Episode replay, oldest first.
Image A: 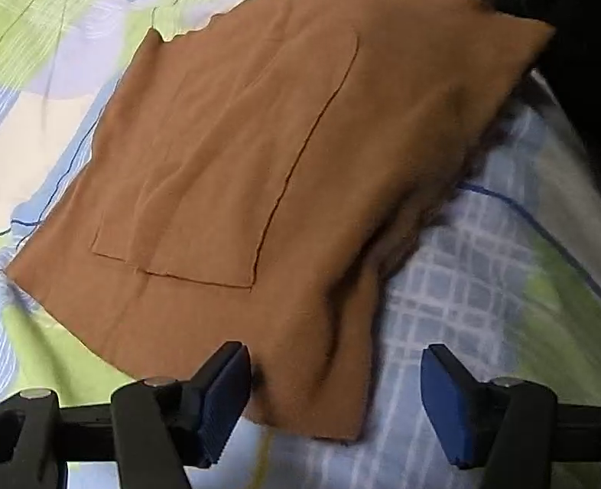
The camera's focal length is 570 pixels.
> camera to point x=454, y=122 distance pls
20 cm
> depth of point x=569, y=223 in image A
20 cm
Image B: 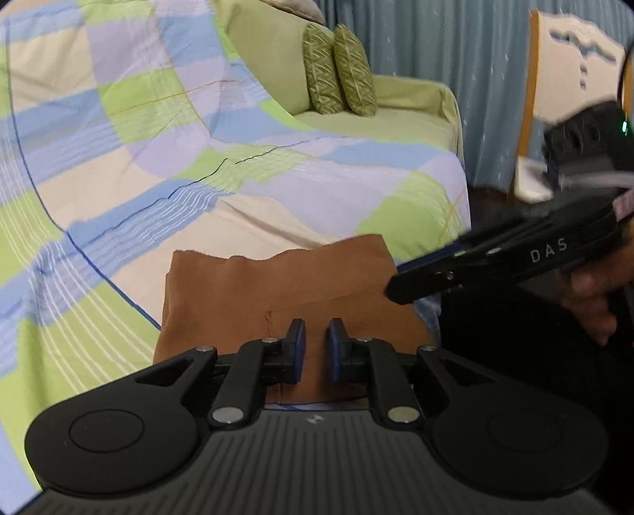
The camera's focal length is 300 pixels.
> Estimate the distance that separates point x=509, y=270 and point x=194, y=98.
58 cm
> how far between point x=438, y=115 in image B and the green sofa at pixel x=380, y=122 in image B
46 cm
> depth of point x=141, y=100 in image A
36 cm
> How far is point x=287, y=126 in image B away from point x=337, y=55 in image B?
56 cm
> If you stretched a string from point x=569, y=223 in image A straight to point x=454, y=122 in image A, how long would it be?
6 cm
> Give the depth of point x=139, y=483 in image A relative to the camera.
7 cm
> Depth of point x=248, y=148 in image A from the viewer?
23 cm
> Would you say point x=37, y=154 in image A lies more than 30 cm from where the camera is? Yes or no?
yes
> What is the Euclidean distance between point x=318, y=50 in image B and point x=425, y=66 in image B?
67 cm
